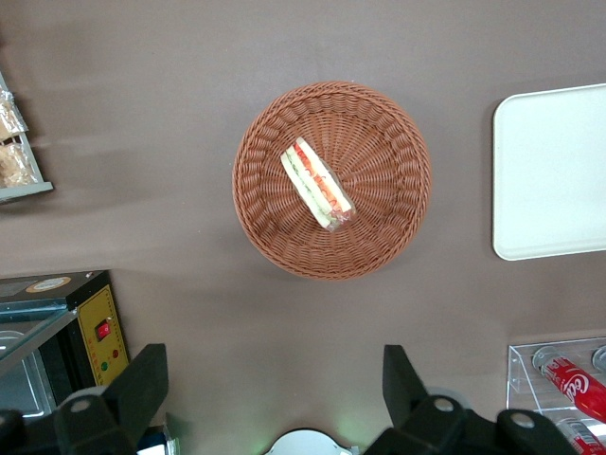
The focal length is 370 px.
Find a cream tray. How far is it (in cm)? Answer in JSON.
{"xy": [548, 170], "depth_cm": 58.4}
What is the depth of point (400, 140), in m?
0.541
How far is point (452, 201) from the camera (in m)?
0.599
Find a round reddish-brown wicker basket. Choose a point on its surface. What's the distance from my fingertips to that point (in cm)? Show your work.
Where the fingertips would meet: pixel (278, 350), depth ≈ 16.3 cm
Round reddish-brown wicker basket: pixel (389, 228), depth ≈ 58.4 cm
Forward = object depth − fingertip depth = 58.4 − 16.3 = 42.1 cm
Right of the fingertips ≈ 14.6 cm
Down from the fingertips ≈ -5.8 cm
Total distance = √(forward² + right² + down²) = √(42.1² + 14.6² + (-5.8)²) = 44.9 cm
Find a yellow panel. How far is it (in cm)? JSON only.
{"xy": [94, 331], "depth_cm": 57.7}
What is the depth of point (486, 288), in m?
0.637
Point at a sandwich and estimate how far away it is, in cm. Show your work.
Pixel: (317, 185)
Edge pixels: (299, 195), (332, 173)
Span in pixels = √((332 − 299)² + (195 − 173)²) = 40 px
True span ≈ 5.4 cm
Distance from the camera = focal length × true span ÷ span in pixels = 370 × 5.4 ÷ 40 = 50.0 cm
